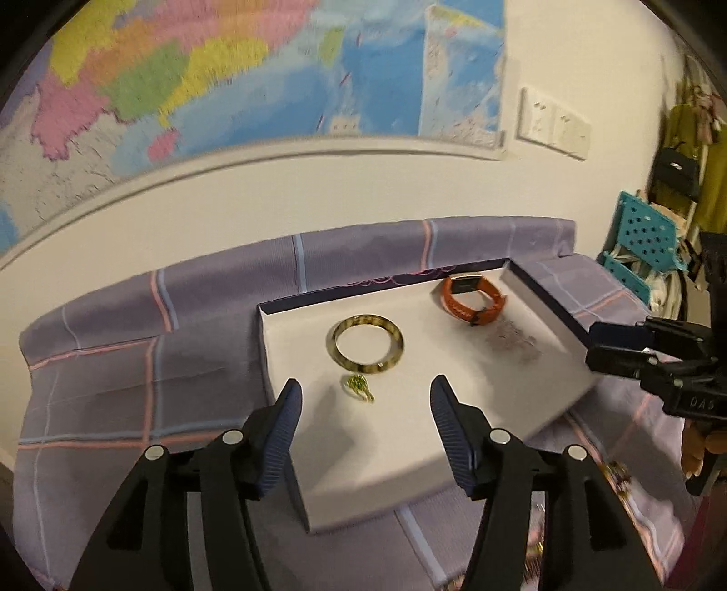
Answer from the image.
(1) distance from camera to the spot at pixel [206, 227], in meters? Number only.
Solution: 0.257
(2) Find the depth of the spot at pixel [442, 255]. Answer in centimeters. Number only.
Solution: 36.9
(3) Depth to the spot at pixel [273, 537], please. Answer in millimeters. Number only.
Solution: 123
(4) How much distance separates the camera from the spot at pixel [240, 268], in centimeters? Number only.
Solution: 28.1
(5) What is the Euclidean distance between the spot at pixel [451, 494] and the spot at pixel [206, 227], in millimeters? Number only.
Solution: 331
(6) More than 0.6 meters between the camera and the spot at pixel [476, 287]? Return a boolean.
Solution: false
